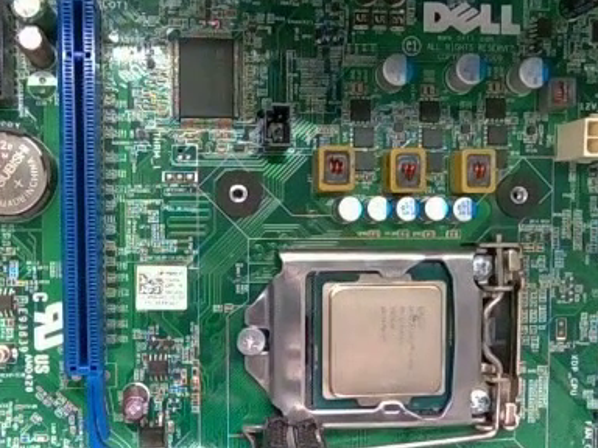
What's the length of the vector from the coin battery at (5, 173) to the cpu at (383, 341)? Give it in inches.

Around 4.0 in.

Estimate how far from the lens the cpu at (383, 341) is. Give it in inches.

I'd say 6.2 in.

Based on this photo, what's the distance between the point at (469, 167) and the green motherboard at (237, 70)? Give it in inches.

About 2.5 in, straight-line.

Please tell me whether the point at (469, 167) or the point at (98, 419) is farther from the camera.

The more distant is the point at (469, 167).

